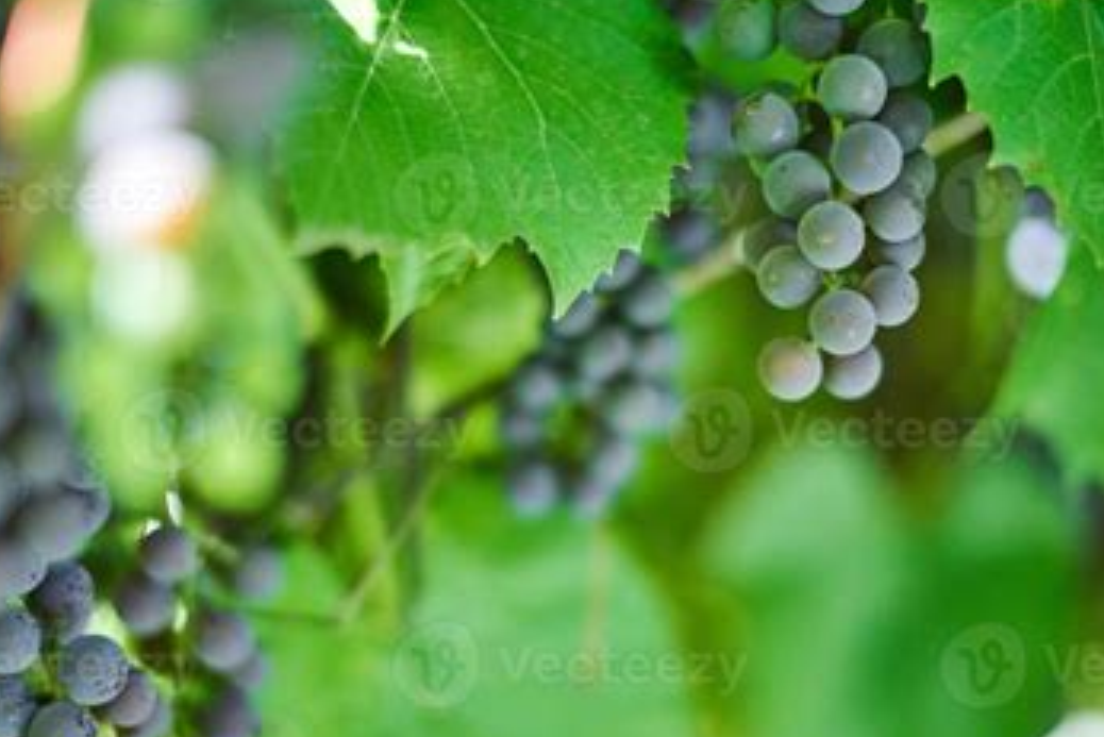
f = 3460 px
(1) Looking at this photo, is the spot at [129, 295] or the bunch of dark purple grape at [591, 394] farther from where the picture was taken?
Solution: spot at [129, 295]
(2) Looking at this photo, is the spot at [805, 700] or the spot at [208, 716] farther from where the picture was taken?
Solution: spot at [805, 700]
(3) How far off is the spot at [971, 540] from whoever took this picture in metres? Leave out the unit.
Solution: 1.159
